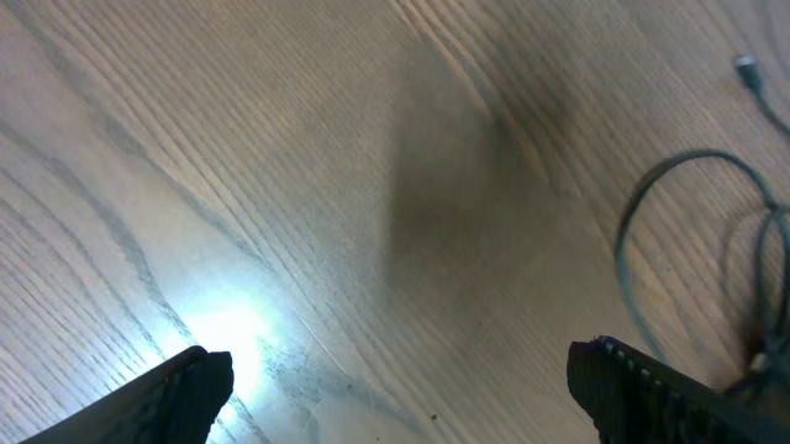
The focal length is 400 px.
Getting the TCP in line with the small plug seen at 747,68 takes 28cm right and 4cm up.
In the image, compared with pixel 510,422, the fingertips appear higher.
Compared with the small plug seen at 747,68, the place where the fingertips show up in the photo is lower.
